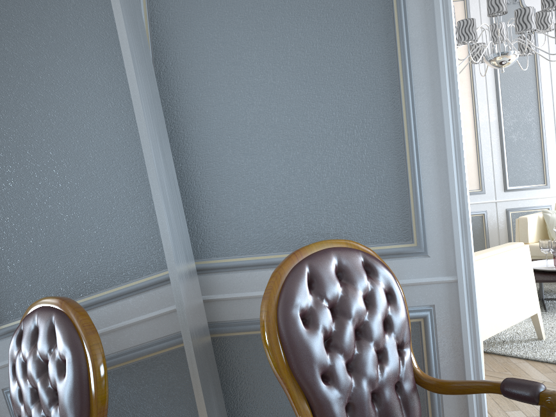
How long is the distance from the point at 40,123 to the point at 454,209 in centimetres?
126

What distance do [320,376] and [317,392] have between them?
39mm

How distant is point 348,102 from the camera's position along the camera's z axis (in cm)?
172

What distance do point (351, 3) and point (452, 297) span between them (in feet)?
3.08

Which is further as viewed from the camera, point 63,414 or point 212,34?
point 212,34

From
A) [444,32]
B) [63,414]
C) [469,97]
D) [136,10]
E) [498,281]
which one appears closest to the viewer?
[63,414]

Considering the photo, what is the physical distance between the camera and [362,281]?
1.52 m

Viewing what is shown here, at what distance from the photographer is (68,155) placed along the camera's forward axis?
911 millimetres

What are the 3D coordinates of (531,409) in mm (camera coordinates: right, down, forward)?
(1019, 809, 2332)

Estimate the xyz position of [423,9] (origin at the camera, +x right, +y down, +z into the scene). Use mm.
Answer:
(435, -595, 1701)

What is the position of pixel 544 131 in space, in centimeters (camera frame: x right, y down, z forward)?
(246, -71, 528)

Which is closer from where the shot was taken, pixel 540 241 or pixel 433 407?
pixel 433 407

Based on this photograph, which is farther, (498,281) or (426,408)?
(498,281)

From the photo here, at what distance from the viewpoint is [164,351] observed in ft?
4.03

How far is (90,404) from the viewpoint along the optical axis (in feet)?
2.65

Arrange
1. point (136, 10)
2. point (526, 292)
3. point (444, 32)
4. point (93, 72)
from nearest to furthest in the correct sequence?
point (93, 72) < point (136, 10) < point (444, 32) < point (526, 292)

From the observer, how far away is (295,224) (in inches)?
68.5

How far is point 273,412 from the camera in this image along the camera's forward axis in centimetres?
177

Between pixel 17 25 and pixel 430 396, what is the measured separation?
1.51 metres

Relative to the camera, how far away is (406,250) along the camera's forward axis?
1.72 meters

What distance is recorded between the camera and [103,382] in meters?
0.87

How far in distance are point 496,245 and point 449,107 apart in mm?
3982

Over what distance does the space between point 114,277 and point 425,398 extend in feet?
3.76
